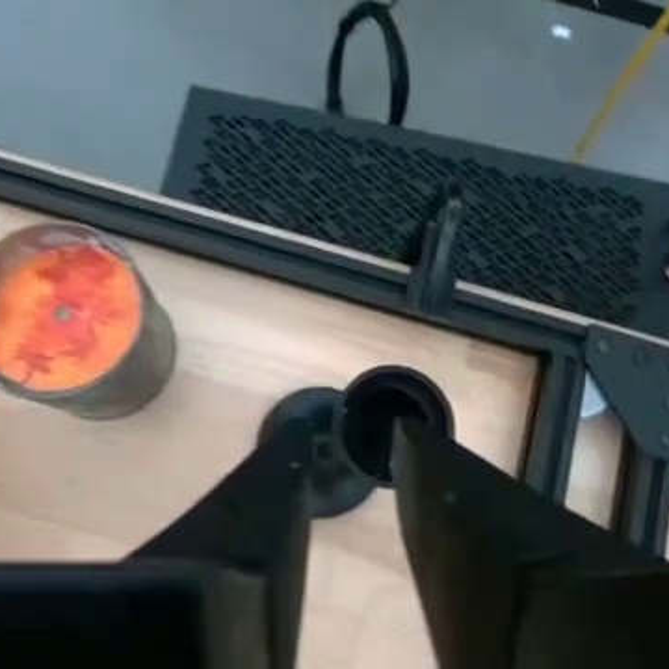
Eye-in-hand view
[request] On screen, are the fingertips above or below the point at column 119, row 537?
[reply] above
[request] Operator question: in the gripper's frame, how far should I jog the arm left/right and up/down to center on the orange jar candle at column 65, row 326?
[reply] left: 4.2 in, down: 1.2 in
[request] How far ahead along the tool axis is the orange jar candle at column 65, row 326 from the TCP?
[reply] about 5.8 in
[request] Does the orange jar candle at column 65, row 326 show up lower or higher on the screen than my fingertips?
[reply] higher
